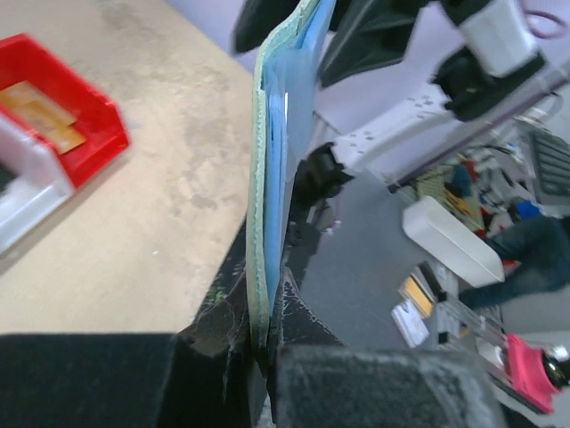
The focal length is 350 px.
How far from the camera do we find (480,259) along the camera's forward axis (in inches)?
38.38

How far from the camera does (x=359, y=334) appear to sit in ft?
2.199

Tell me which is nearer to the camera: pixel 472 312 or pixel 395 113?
pixel 395 113

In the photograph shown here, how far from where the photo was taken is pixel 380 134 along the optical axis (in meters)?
0.568

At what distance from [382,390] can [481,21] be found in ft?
1.453

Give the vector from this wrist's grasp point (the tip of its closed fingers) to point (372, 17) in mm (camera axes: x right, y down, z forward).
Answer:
(52, -131, 34)

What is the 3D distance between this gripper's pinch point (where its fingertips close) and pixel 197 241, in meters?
0.435

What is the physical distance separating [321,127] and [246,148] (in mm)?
285

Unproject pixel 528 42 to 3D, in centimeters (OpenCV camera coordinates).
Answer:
(29.0, -21.2, 41.6)

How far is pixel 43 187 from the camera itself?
0.443 m

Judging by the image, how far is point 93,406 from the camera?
0.095 ft

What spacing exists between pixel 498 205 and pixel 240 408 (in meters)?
1.610

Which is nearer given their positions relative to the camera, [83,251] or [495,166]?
[83,251]

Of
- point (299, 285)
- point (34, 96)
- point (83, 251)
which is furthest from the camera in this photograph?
point (299, 285)

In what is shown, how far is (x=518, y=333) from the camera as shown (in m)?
2.588

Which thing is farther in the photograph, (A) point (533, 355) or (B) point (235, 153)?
(A) point (533, 355)

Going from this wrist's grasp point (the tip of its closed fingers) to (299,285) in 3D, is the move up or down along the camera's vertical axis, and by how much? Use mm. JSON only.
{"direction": "down", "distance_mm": 101}

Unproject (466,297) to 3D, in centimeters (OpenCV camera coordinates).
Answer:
(50.3, 22.8, 97.8)

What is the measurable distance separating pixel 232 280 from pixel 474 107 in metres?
0.454

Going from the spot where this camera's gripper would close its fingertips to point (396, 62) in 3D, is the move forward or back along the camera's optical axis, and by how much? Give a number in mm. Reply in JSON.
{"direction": "forward", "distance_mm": 63}

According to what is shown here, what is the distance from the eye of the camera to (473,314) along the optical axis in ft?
3.027

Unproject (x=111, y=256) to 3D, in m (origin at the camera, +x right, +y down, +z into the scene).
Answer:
(-0.243, 0.053, 0.470)

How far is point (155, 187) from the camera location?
55.6 centimetres

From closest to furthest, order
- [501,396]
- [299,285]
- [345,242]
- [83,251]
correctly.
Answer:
1. [83,251]
2. [299,285]
3. [345,242]
4. [501,396]

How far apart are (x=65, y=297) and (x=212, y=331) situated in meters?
0.431

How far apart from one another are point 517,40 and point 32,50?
0.611 meters

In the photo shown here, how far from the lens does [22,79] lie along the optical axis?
0.492 meters
